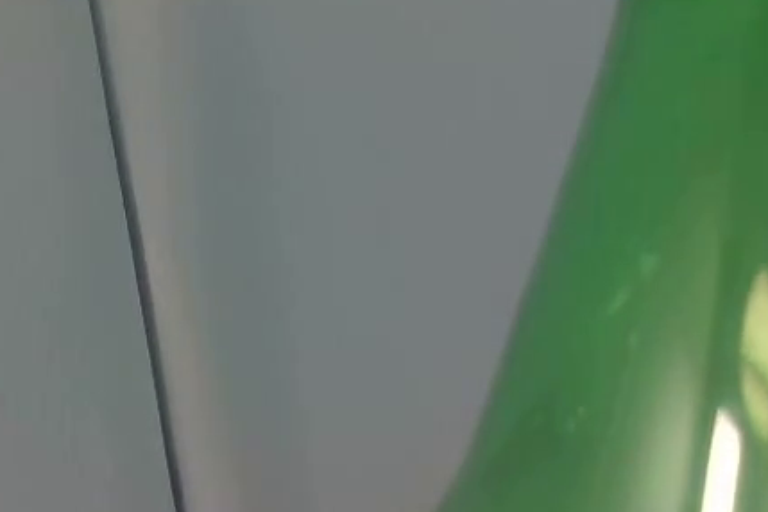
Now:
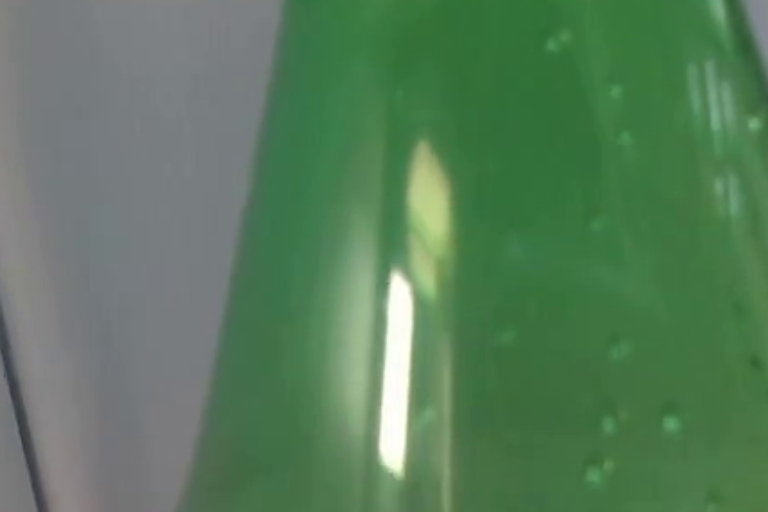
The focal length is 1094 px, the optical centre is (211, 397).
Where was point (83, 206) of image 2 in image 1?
[260, 388]
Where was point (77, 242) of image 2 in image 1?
[254, 420]
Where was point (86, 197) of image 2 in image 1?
[264, 380]
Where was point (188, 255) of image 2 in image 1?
[353, 427]
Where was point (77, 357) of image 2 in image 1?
out of view
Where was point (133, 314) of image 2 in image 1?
[300, 482]
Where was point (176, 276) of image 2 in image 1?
[341, 447]
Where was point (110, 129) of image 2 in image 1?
[288, 319]
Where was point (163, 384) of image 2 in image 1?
out of view
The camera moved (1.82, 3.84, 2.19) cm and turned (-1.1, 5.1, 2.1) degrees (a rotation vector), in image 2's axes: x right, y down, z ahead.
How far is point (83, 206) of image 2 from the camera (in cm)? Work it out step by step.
Same point in image 1: (260, 388)
Lens distortion: small
Without the rotation = (260, 388) rotated by (1.1, -5.1, -2.1) degrees = (162, 367)
Parallax in y = 367 - 206 = 161 px
Pixels from centre = 367 - 397 = -30 px
Depth = (focal length * move down - pixels from centre * move ahead) / parallax = (1094 * 3.84 - (-30) * 2.19) / 161 = (4200.96 - (-65.7)) / 161 = 4266.66 / 161 = 26.5 cm
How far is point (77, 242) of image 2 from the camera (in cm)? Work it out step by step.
Same point in image 1: (254, 420)
Lens distortion: small
Without the rotation = (254, 420) rotated by (1.1, -5.1, -2.1) degrees = (157, 399)
Parallax in y = 399 - 242 = 157 px
Pixels from centre = 399 - 397 = 2 px
Depth = (focal length * move down - pixels from centre * move ahead) / parallax = (1094 * 3.84 - 2 * 2.19) / 157 = (4200.96 - 4.38) / 157 = 4196.58 / 157 = 26.7 cm
